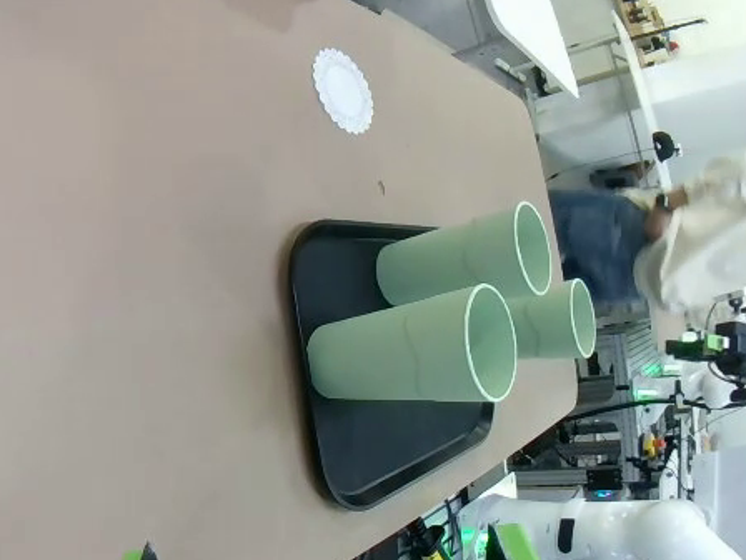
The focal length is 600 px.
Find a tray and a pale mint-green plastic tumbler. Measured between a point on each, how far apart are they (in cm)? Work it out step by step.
Tray: at (373, 447), depth ~ 56.7 cm
Pale mint-green plastic tumbler: at (443, 347), depth ~ 40.9 cm
Gap in the image plane ~ 10.5 cm
Depth gap = 56.7 - 40.9 = 15.8 cm
Total distance = sqrt(gap in the image plane**2 + depth gap**2) = sqrt(10.5**2 + 15.8**2) = 19.0 cm
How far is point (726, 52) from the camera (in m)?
2.794
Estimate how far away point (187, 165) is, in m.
0.437
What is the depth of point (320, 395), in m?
0.518
